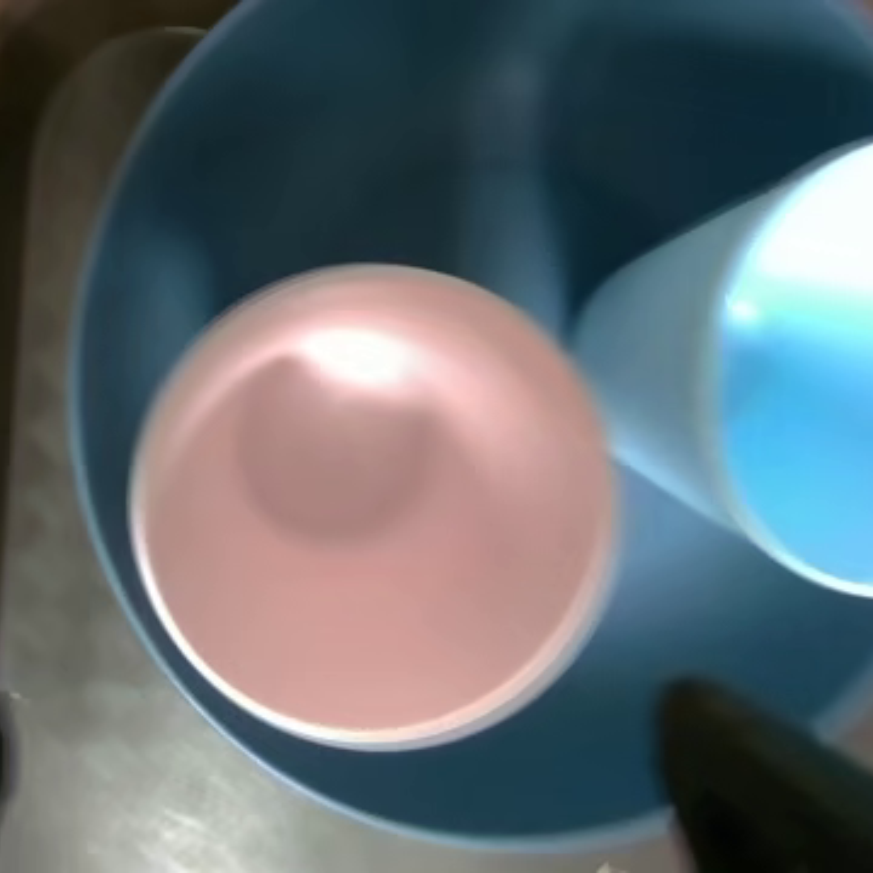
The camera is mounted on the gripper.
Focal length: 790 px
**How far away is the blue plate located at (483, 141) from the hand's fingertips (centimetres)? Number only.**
16.0

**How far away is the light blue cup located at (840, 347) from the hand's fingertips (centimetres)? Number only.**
14.6

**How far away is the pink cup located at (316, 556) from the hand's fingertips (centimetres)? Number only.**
4.2

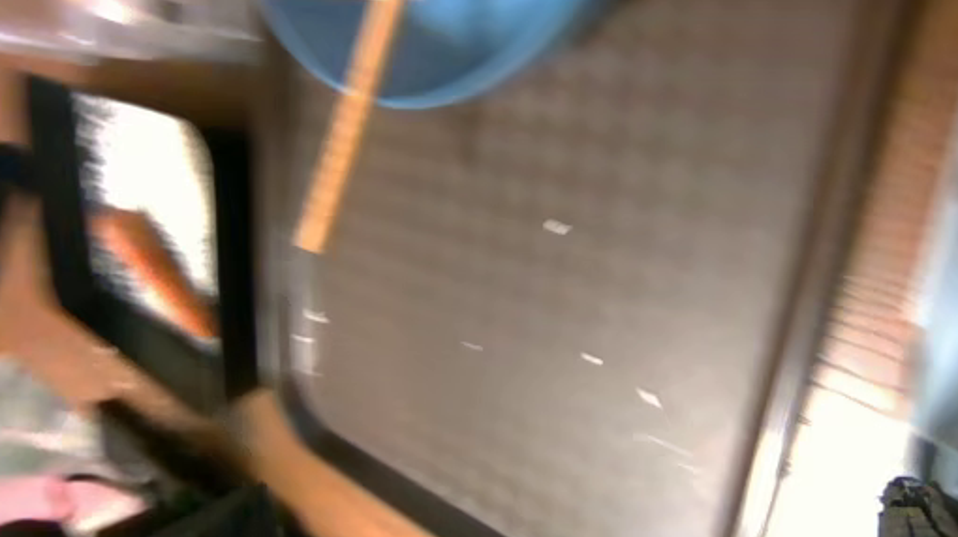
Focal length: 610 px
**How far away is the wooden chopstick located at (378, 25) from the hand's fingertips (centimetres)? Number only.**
19.4

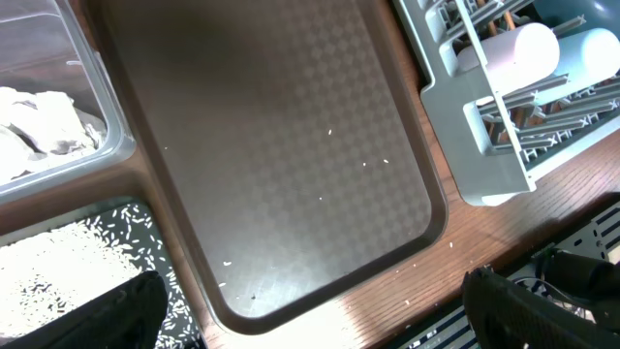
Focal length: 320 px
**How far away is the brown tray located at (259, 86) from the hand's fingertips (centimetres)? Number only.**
29.0

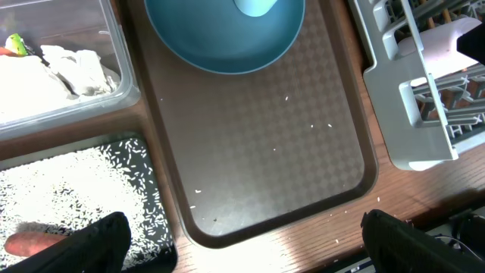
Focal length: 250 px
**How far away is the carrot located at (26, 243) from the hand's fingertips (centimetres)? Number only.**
32.1

